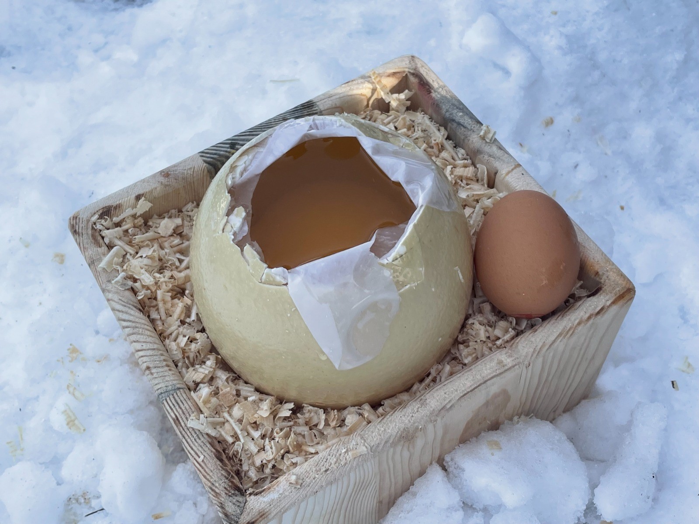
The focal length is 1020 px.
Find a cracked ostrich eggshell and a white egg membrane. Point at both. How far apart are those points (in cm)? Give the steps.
Cracked ostrich eggshell: at (285, 332), depth: about 44.1 cm
White egg membrane: at (350, 273), depth: about 43.2 cm
Gap in the image plane: about 3.8 cm
Depth gap = 44.1 - 43.2 = 0.9 cm
Total distance = sqrt(gap in the image plane^2 + depth gap^2) = sqrt(3.8^2 + 0.9^2) = 3.9 cm
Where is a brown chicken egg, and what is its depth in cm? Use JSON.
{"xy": [527, 254], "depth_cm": 46.4}
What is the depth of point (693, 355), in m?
0.563
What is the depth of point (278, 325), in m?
0.441
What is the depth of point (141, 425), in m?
0.532
